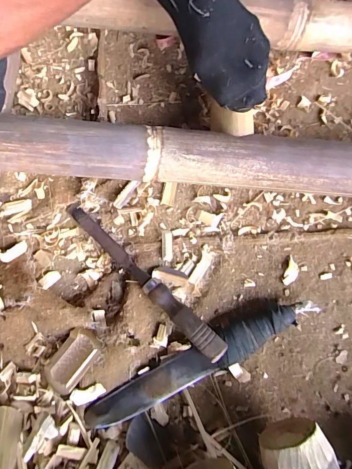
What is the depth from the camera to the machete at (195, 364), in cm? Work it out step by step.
Edges: (87, 427), (308, 301)
Actual size across the view ≈ 28.8 cm
Apparent size = √((308 − 87)² + (427 − 301)²) = 254 px
Focal length ≈ 340 px
Depth = focal length × actual size / apparent size = 340 × 28.8 / 254 = 38.6 cm
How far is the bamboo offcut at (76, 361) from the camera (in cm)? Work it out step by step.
Edges: (92, 332), (51, 387)
Actual size across the view ≈ 7.5 cm
Apparent size = √((92 − 51)² + (387 − 332)²) = 69 px
Depth = focal length × actual size / apparent size = 340 × 7.5 / 69 = 37.0 cm
